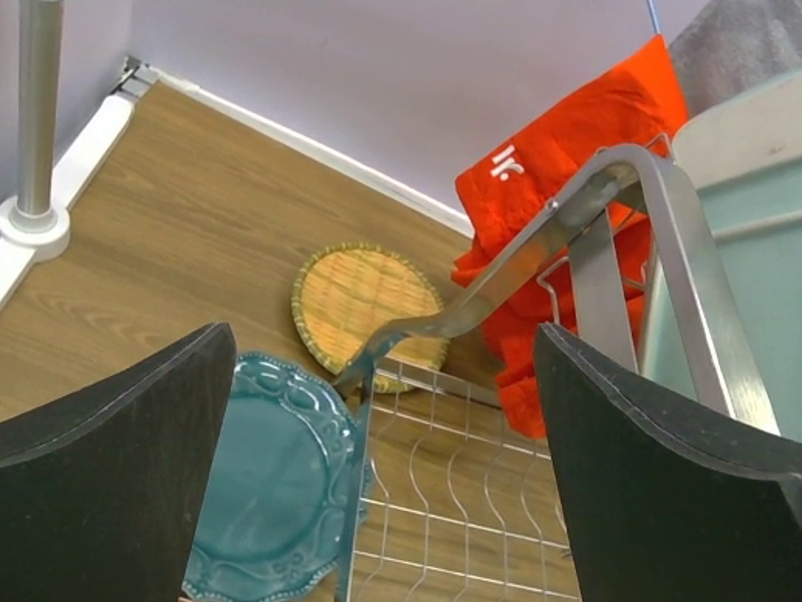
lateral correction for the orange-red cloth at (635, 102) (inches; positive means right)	7.3
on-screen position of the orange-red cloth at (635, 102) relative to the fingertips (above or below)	above
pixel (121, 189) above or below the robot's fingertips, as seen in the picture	above
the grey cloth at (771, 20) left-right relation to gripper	right
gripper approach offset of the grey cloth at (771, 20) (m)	0.334
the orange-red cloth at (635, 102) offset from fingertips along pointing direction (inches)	12.5
